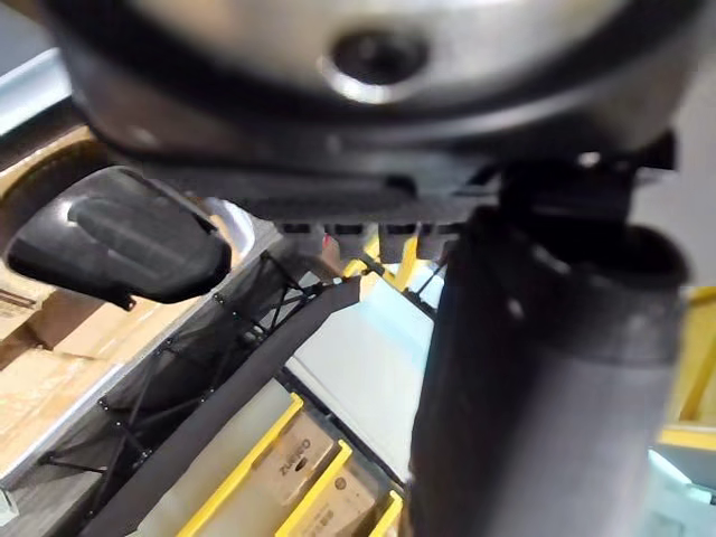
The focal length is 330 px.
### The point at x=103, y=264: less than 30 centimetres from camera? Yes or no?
no

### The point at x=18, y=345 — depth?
around 40.6 centimetres

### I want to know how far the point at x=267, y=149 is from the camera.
around 5.2 centimetres

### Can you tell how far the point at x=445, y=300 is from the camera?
around 6.3 centimetres

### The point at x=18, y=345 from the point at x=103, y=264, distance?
around 15.9 centimetres

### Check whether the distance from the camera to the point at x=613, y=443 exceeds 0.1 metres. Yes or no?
no

